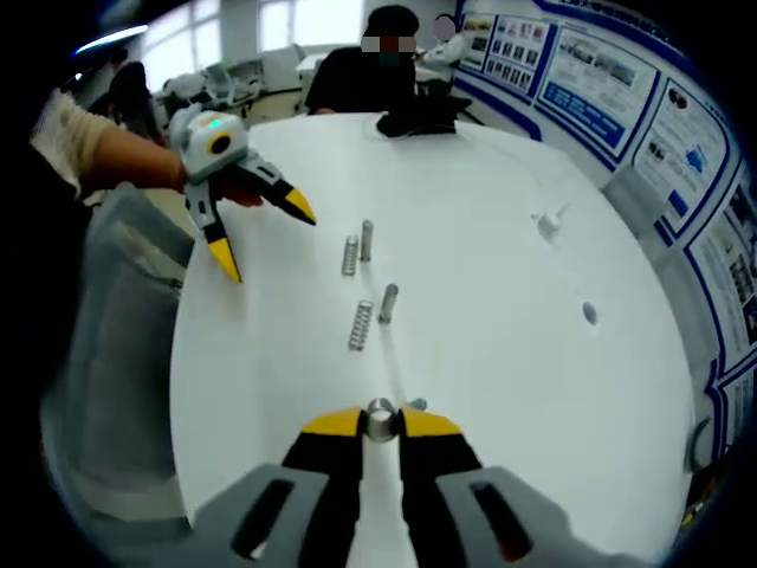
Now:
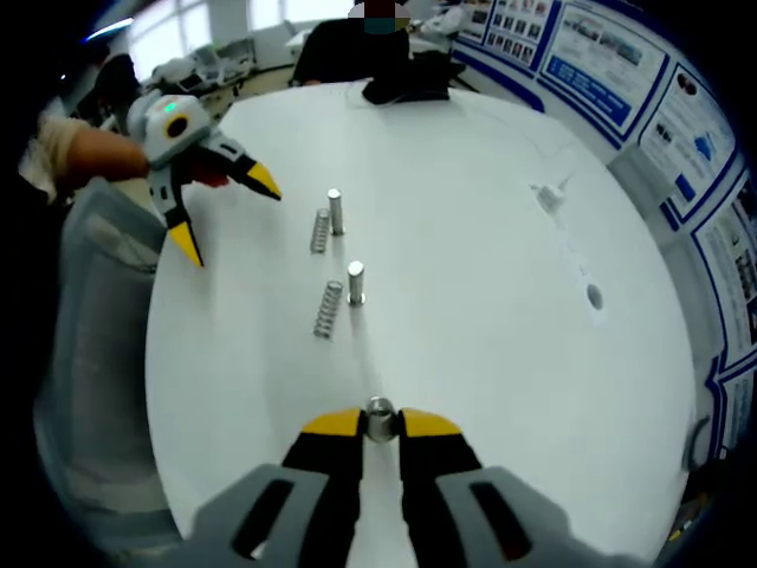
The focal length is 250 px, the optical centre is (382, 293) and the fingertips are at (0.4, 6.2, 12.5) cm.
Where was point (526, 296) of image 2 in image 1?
[530, 314]
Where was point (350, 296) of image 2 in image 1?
[380, 314]
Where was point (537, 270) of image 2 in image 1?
[538, 291]
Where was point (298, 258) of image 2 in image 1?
[330, 280]
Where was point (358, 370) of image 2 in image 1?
[387, 380]
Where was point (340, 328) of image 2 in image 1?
[371, 342]
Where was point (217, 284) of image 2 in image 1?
[248, 300]
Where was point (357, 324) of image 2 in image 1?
[387, 339]
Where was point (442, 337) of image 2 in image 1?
[458, 351]
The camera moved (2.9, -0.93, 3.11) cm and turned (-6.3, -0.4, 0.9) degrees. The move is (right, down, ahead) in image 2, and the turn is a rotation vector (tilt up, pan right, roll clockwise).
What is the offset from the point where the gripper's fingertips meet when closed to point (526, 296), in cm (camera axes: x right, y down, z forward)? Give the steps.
In image 1: (530, 314)
Lens distortion: too large to triangulate
Depth ~ 25.5 cm
Right of the camera ~ 16.7 cm
Down from the camera ~ 0.4 cm
From the fingertips = (right, down, depth) - fingertips = (16.7, 0.4, 25.5) - (0.4, 6.2, 12.5) = (16.3, -5.8, 13.0) cm
Is that point where the fingertips would close? no
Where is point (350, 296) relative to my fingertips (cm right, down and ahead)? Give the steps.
In image 1: (380, 314)
Lens distortion: small
Corrected for the turn = (380, 314) rotated by (6.3, 0.4, -0.9) degrees = (382, 286)
Parallax in x = 382 - 350 = 32 px
Pixels from centre = 382 - 382 = 0 px
Depth = (focal length * move right - pixels from centre * move ahead) / parallax = (250 * 2.9 - 0 * 3.11) / 32 = (725 - 0) / 32 = 725 / 32 = 22.7 cm
Right of the camera = (x - centre x) * depth / focal length = (350 - 382) * 22.7 / 250 = -2.9 cm
Down from the camera = (y - centre y) * depth / focal length = (296 - 293) * 22.7 / 250 = 0.3 cm
From the fingertips = (right, down, depth) - fingertips = (-2.9, 0.3, 22.7) - (0.4, 6.2, 12.5) = (-3.3, -5.9, 10.2) cm
Is that point where the fingertips would close? no
